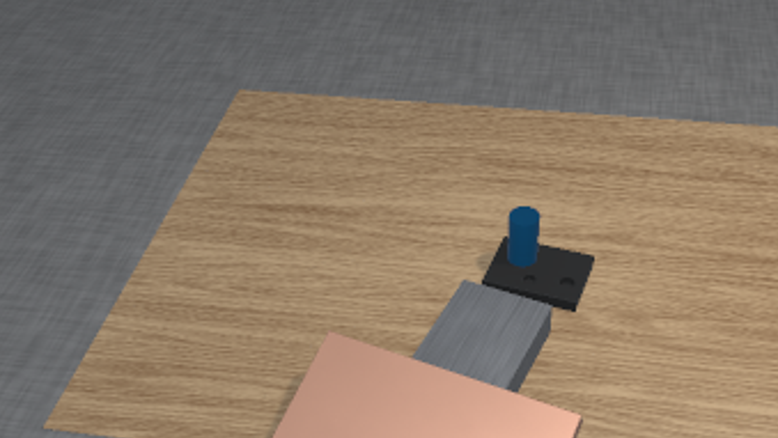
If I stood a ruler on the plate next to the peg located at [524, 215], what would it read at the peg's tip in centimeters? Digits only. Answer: 3.8
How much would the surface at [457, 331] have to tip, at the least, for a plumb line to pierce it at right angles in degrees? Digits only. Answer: 0
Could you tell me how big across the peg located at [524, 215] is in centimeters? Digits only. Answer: 2.2
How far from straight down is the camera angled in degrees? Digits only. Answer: 51
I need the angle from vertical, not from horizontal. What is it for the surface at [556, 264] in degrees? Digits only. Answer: 90
